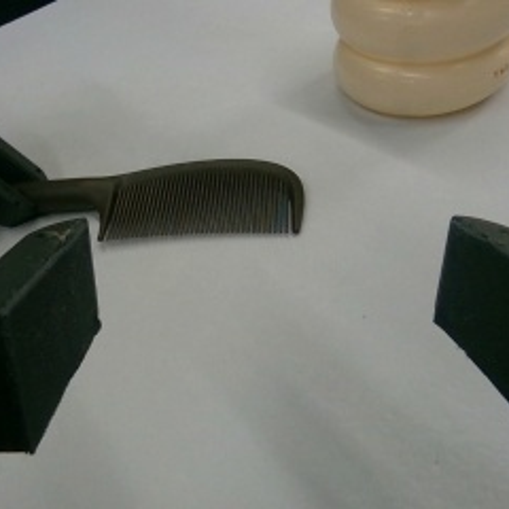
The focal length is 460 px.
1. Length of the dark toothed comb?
roughly 15.0 centimeters
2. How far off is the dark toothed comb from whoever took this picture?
roughly 24.5 centimeters
